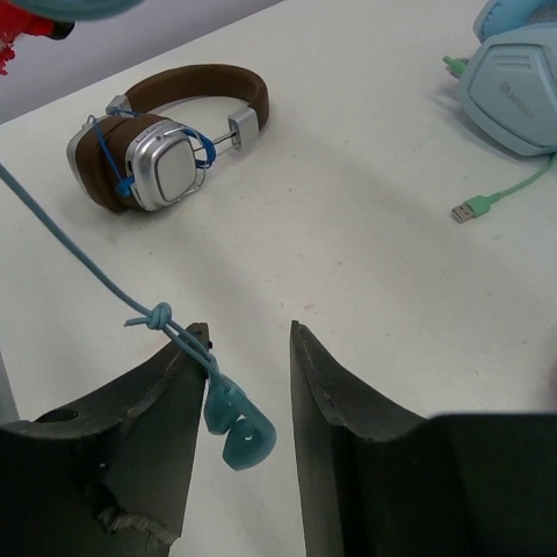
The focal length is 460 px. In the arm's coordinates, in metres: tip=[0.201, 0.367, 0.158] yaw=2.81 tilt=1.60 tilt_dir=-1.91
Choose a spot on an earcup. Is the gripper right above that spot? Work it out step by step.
Earcup: pixel (501, 16)
Where the gripper would land: (289, 476)
Error right in the image: about 0.198 m
Error up in the image: about 0.332 m
Image right, in the arm's axes = (cos(yaw), sin(yaw)) = (cos(2.81), sin(2.81)) = (-0.946, 0.326)
Image up, in the arm's axes = (-sin(yaw), cos(yaw)) = (-0.326, -0.946)
Move = error right * image right + error up * image up = 0.198 * (-0.946, 0.326) + 0.332 * (-0.326, -0.946) = (-0.296, -0.250) m
New position = tip + move = (0.201, 0.367) + (-0.296, -0.250) = (-0.095, 0.117) m
Distance to move = sqrt((-0.296)^2 + (-0.250)^2) = 0.387 m
Lined up (within 0.02 m)? 0.387 >= 0.02, so no
